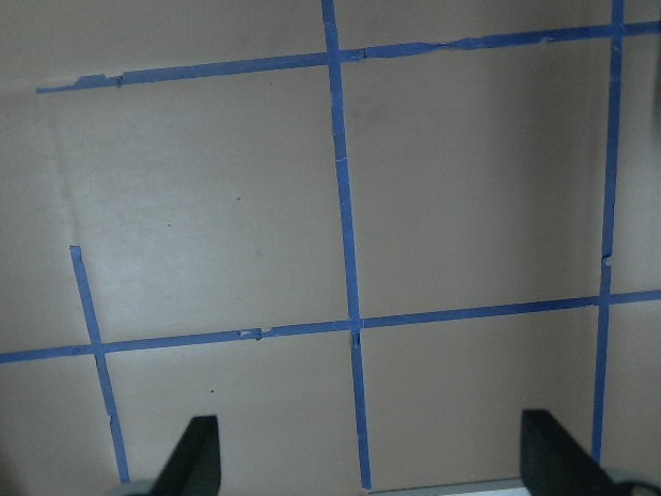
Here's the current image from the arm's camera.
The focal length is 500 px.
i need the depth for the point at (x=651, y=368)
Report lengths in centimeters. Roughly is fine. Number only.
49

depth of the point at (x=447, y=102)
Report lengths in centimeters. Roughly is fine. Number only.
42

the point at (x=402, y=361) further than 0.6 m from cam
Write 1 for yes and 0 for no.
0

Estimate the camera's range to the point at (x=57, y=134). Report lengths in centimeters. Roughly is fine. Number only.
42

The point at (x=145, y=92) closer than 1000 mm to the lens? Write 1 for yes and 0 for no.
1

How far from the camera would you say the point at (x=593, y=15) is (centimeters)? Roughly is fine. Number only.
41

